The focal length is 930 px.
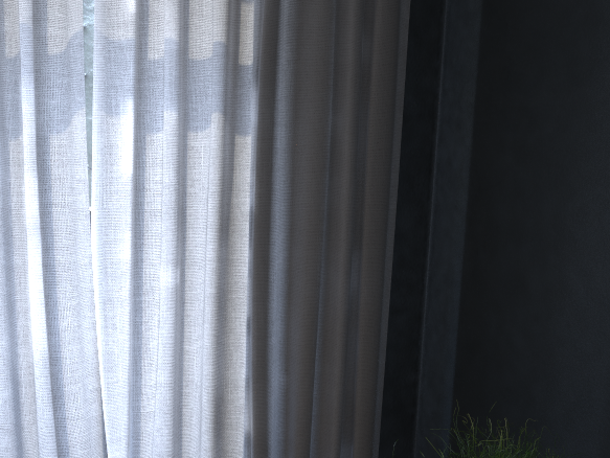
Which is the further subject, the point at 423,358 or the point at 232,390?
the point at 423,358

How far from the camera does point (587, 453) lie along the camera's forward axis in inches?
97.0

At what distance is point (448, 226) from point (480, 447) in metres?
0.71

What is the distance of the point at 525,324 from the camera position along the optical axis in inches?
106

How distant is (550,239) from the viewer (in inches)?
103

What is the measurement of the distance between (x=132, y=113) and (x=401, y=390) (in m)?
1.35

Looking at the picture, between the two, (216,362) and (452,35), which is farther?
(452,35)

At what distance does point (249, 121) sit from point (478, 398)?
112 centimetres

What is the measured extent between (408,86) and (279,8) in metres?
0.62

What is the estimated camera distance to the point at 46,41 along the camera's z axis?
230 centimetres

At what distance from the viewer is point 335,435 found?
2.78m

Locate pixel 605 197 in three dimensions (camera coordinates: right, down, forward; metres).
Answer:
(0.77, -0.08, 2.43)

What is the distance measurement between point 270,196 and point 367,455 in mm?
884

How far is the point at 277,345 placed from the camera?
273 centimetres

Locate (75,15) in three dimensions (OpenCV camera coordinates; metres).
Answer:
(-0.58, -0.54, 2.38)

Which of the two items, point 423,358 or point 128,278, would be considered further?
point 423,358

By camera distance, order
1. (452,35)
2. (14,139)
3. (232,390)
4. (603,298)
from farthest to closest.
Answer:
1. (452,35)
2. (232,390)
3. (603,298)
4. (14,139)

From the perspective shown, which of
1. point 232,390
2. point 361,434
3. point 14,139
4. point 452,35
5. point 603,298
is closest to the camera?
point 14,139

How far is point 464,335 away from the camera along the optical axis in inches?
116

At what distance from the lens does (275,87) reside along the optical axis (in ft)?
8.51

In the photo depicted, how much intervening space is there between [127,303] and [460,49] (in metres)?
1.33

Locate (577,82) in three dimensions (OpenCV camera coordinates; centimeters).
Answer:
(72, -39, 253)

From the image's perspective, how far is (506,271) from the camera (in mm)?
2772
